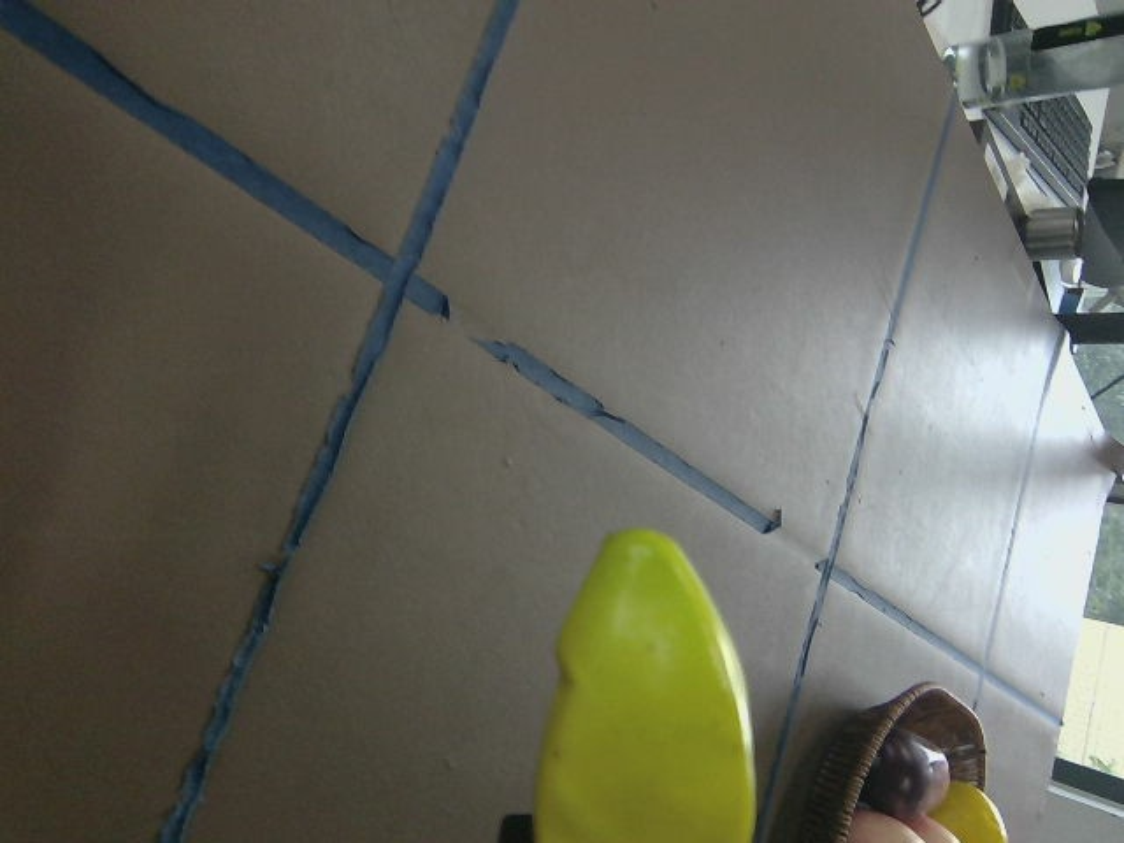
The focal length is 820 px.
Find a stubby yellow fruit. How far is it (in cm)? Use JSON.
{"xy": [645, 763], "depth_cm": 13.6}
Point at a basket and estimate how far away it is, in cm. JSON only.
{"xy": [926, 710], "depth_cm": 64.0}
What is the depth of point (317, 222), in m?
0.28
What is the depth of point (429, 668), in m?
0.33
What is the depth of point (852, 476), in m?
0.59
